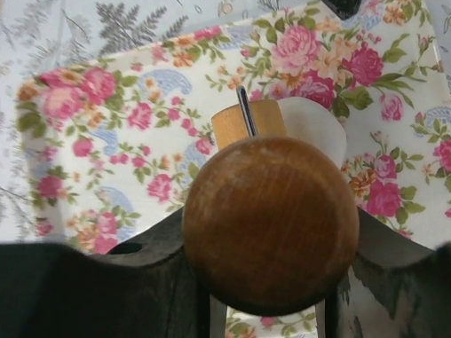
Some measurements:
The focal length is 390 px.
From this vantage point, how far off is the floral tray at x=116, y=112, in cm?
The camera is 28.1 centimetres from the floral tray at x=116, y=112.
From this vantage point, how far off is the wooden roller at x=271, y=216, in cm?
The camera is 7.2 centimetres from the wooden roller at x=271, y=216.
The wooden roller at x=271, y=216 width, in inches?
Approximately 1.3 inches.
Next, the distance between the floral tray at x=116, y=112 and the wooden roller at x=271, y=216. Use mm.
I get 240 millimetres.
